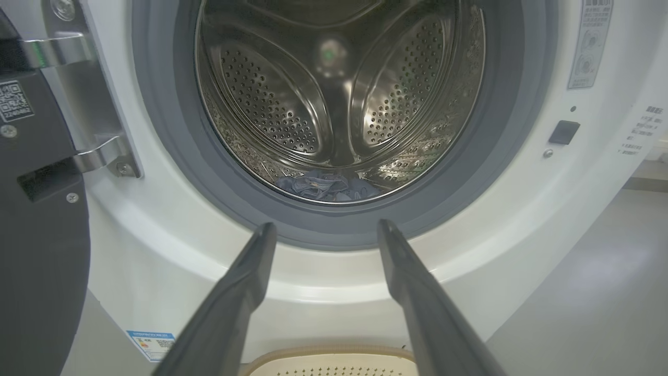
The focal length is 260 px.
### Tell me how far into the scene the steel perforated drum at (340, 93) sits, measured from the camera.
55.3 cm

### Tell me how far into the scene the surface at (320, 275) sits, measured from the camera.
32.5 cm

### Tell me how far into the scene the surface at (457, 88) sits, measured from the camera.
52.2 cm

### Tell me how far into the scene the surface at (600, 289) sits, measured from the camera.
61.5 cm

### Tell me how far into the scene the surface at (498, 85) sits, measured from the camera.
24.4 cm

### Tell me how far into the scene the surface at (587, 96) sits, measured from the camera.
22.0 cm

